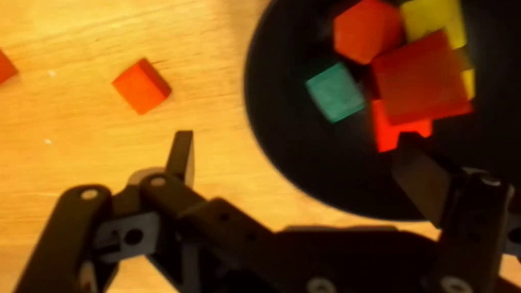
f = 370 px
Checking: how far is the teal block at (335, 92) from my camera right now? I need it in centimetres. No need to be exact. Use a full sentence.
In this image, the depth of the teal block at (335, 92) is roughly 22 cm.
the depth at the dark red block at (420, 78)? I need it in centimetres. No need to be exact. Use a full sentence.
The dark red block at (420, 78) appears at a camera distance of 19 cm.
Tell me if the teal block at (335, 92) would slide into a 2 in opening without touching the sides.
Yes
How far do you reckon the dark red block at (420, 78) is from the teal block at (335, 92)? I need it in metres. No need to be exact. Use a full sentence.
The 3D distance between the dark red block at (420, 78) and the teal block at (335, 92) comes to 0.05 m.
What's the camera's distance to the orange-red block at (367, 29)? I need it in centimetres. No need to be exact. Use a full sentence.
The camera is separated from the orange-red block at (367, 29) by 21 cm.
